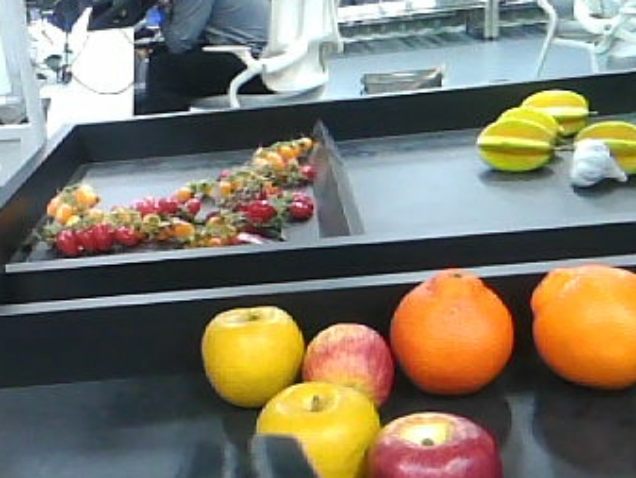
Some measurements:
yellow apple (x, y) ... (318, 431)
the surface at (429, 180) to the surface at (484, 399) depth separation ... 59 cm.
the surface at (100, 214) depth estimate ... 121 cm.
